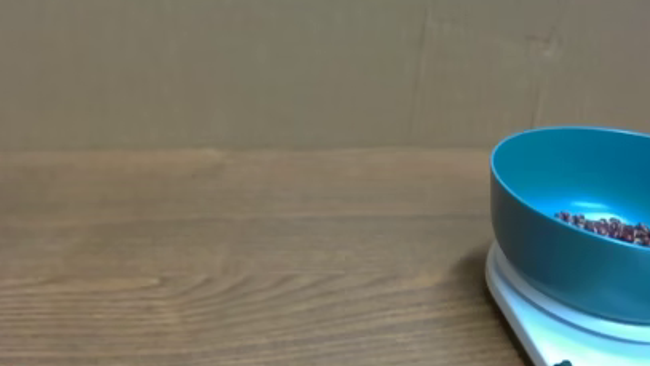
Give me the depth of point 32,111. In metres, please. 0.575
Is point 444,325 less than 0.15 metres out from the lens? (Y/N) N
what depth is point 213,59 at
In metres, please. 0.570
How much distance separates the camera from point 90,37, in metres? 0.547
